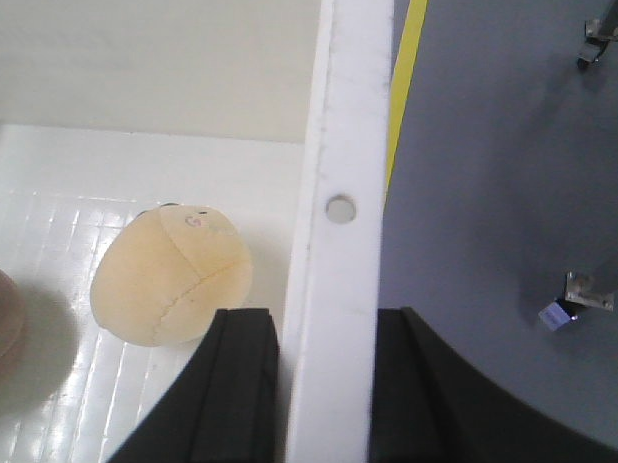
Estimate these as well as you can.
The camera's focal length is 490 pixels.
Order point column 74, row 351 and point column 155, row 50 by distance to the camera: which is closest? Point column 155, row 50 is closer to the camera.
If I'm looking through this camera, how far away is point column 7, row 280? Point column 7, row 280 sits about 302 millimetres away.
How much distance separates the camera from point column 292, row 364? I'd estimate 94 millimetres.
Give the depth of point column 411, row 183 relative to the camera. Point column 411, row 183 sits about 1302 millimetres away.
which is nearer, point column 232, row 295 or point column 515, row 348 Point column 232, row 295.
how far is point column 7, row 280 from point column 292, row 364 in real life Best guess: 274 millimetres.
